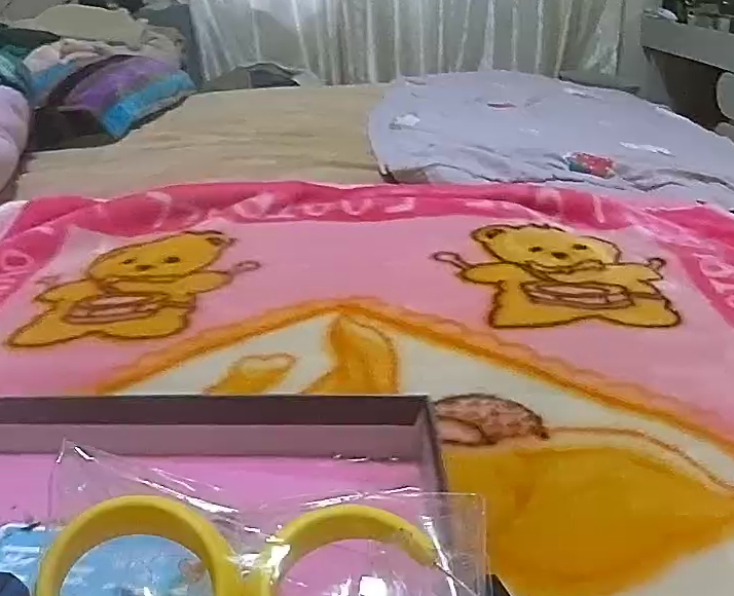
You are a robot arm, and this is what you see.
- Give me the direct distance from the spot at pixel column 182, row 323 to the spot at pixel column 1, row 108.
A) 76.4 centimeters
B) 128.2 centimeters
C) 215.0 centimeters
D) 360.9 centimeters
- A)
- Figure out whether the spot at pixel column 1, row 108 or the spot at pixel column 182, row 323 is nearer the camera.
A) the spot at pixel column 182, row 323
B) the spot at pixel column 1, row 108
- A)
- Please tell me the depth of the spot at pixel column 544, row 448 as seen from the camera.
A) 33.5 centimeters
B) 63.9 centimeters
- A)
- Can you tell how far the spot at pixel column 294, row 11 is from the camera?
A) 144.2 centimeters
B) 252.4 centimeters
C) 82.4 centimeters
D) 441.8 centimeters
- B)
- How far apart, point to point, are the spot at pixel column 488, row 324 and the spot at pixel column 294, row 11?
A) 68.1 centimeters
B) 463.8 centimeters
C) 129.1 centimeters
D) 244.7 centimeters
- D)
- How far is the spot at pixel column 544, row 448 from the spot at pixel column 370, row 162?
A) 18.1 centimeters
B) 9.7 centimeters
C) 33.6 centimeters
D) 62.5 centimeters
- D)
- The spot at pixel column 582, row 153 vs the spot at pixel column 488, row 324: how much deeper into the scene is the first?
A) 40.2 centimeters
B) 17.8 centimeters
C) 60.3 centimeters
D) 26.7 centimeters
- A)
